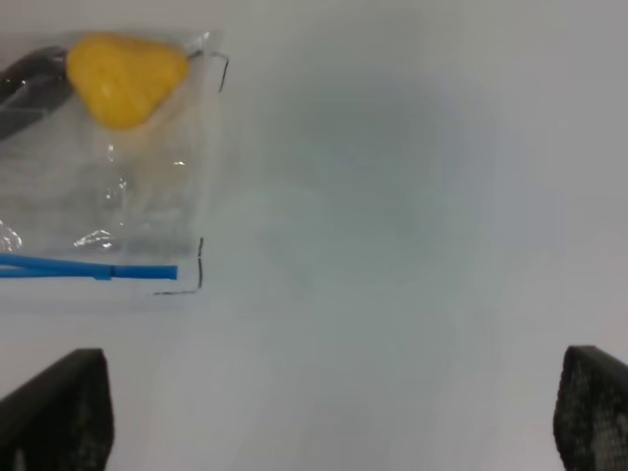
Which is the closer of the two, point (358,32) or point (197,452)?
point (197,452)
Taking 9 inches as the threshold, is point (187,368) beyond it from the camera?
yes
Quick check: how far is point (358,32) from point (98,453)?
approx. 18.7 inches
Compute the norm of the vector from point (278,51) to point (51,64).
approx. 7.6 inches
